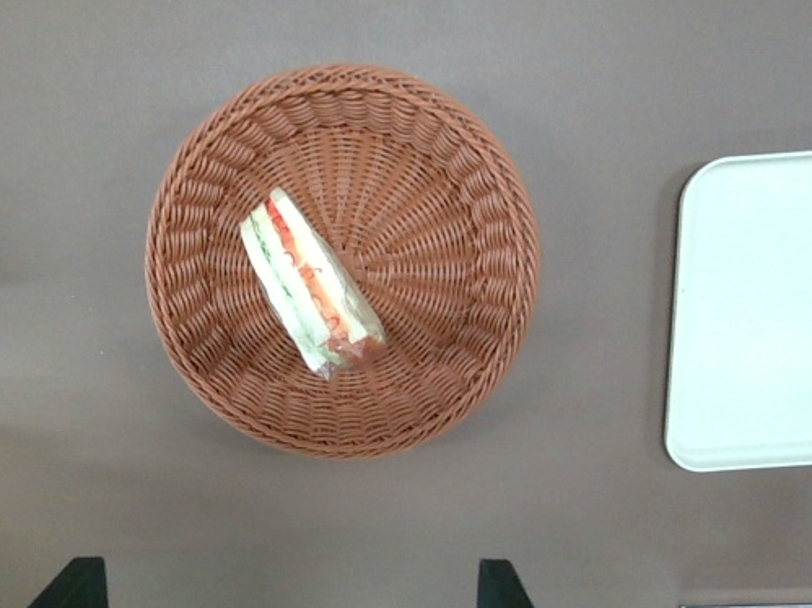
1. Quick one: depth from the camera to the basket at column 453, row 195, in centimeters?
about 49.4 cm
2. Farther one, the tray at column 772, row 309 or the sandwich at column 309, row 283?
the tray
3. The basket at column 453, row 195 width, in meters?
about 0.290 m
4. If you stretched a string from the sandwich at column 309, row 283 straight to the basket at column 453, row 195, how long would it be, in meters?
about 0.149 m
